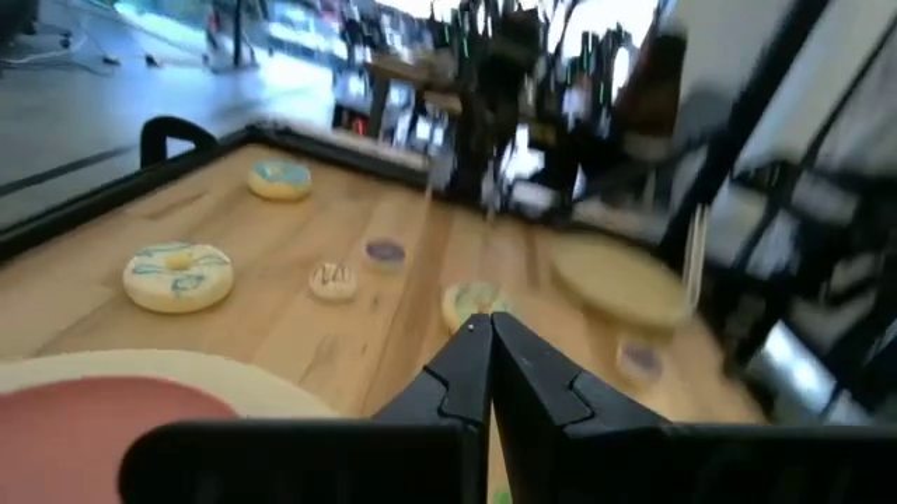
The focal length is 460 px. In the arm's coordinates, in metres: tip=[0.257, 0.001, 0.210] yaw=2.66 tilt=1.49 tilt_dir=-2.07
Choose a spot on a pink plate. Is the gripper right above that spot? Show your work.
Pink plate: at (73, 422)
Spot straight below the gripper: below the picture
Gap right in the picture: about -0.183 m
Gap up in the picture: about 0.100 m
Picture right, in the arm's axes = (cos(yaw), sin(yaw)) = (cos(2.66), sin(2.66)) = (-0.886, 0.463)
Picture up, in the arm's axes = (-sin(yaw), cos(yaw)) = (-0.463, -0.886)
Move = gap right * picture right + gap up * picture up = -0.183 * (-0.886, 0.463) + 0.100 * (-0.463, -0.886) = (0.116, -0.173) m
Goal = tip + move = (0.257, 0.001) + (0.116, -0.173) = (0.373, -0.172) m
Distance to move = sqrt(0.116^2 + (-0.173)^2) = 0.208 m
Lined up (within 0.02 m)? 0.208 >= 0.02, so no
